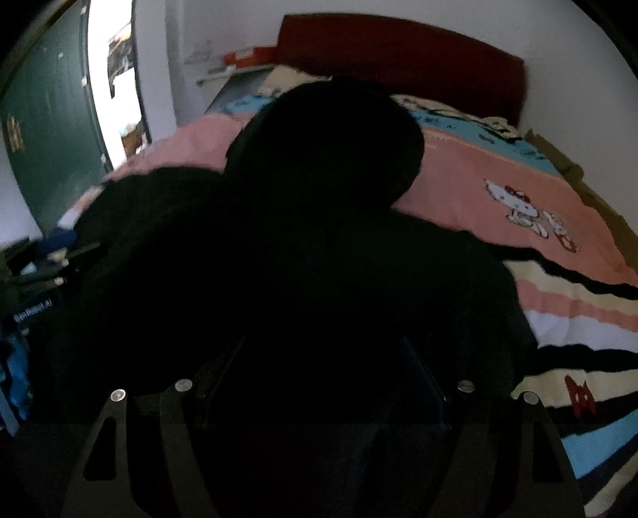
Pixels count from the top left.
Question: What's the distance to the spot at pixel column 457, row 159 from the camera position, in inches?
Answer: The spot at pixel column 457, row 159 sits about 20.6 inches away.

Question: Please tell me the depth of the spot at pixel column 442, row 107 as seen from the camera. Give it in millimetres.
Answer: I'd estimate 899 millimetres.

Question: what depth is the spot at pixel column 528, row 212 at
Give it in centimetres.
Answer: Approximately 38.8 centimetres.

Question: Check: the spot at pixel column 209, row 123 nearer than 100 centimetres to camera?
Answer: Yes

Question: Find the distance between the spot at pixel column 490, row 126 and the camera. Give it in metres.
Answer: The spot at pixel column 490, row 126 sits about 0.823 metres away.

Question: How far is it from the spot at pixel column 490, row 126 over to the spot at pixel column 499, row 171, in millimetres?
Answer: Estimated: 597 millimetres.

